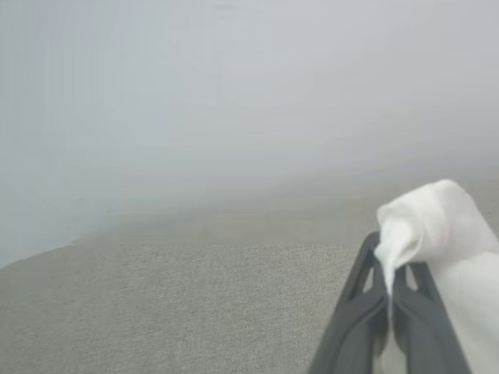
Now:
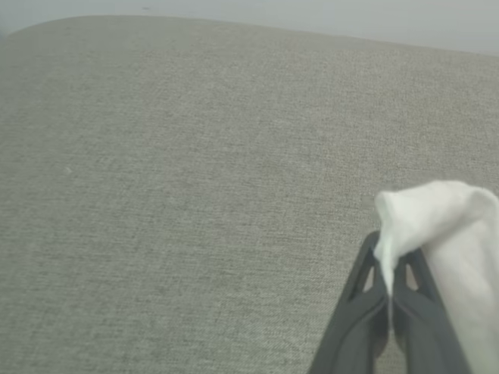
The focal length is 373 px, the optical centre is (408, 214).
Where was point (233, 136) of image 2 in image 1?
out of view
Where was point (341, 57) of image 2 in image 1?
[301, 273]
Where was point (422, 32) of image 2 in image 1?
[375, 157]
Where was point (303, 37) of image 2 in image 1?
[254, 245]
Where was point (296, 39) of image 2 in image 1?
[248, 253]
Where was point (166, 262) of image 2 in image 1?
out of view
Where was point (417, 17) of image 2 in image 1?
[366, 146]
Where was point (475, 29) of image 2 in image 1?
[427, 142]
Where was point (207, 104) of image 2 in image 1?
out of view
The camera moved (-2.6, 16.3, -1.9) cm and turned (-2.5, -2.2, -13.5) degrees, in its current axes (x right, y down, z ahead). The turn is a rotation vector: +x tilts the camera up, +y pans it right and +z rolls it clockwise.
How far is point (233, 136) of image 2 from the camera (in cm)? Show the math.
Match in image 1: out of view, so can't triangulate
Estimated depth ≈ 24.4 cm
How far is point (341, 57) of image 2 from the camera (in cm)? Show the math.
Match in image 1: (301, 273)
Lens distortion: small
Without the rotation = (301, 273) rotated by (2.5, 2.2, 13.5) degrees = (308, 232)
Shift in y = 232 - 57 = 175 px
Pixels from centre = 232 - 214 = 18 px
Depth = (focal length · move down - pixels from centre · move ahead) / shift = (373 · 16.3 - 18 · (-1.9)) / 175 = (6079.9 - (-34.2)) / 175 = 6114.1 / 175 = 34.9 cm
